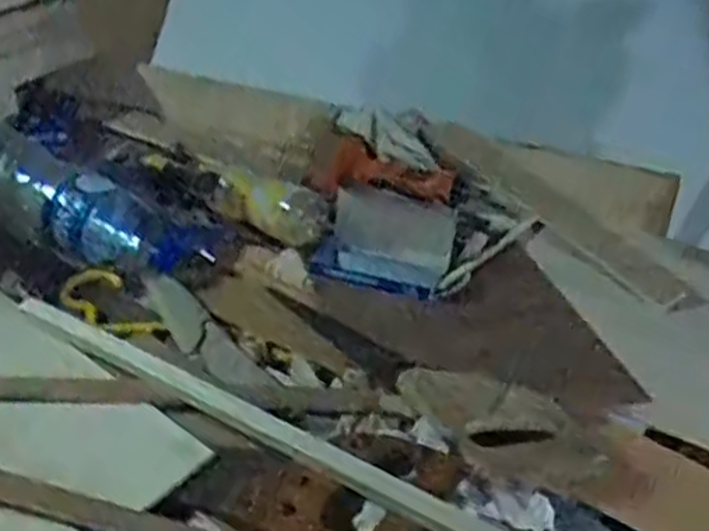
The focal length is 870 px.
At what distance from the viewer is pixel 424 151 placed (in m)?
1.117

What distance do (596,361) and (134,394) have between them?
0.446 meters

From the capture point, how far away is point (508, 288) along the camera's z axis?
3.012 ft

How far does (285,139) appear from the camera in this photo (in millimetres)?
1234

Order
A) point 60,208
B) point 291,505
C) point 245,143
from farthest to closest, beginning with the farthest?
point 245,143
point 60,208
point 291,505

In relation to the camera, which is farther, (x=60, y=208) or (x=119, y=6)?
(x=119, y=6)

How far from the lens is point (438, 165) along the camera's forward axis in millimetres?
1117

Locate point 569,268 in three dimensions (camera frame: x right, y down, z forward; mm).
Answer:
(244, 4, 992)

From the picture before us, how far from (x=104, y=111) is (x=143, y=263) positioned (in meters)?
0.472

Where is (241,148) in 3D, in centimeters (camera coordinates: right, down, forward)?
(-16.9, -17.4, 130.2)

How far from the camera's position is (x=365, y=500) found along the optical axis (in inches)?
24.07

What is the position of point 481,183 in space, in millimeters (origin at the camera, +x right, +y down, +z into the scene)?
(160, -103, 1098)

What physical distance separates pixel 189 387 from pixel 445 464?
0.211m

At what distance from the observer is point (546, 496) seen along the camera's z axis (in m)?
0.668

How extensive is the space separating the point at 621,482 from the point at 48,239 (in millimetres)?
656

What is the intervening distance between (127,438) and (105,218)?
1.163 feet

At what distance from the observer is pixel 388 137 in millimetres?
1132

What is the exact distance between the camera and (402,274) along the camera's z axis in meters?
0.889

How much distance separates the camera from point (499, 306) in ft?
2.988

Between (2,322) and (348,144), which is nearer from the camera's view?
(2,322)

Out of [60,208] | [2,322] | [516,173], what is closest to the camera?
[2,322]

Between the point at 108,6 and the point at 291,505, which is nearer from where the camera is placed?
the point at 291,505
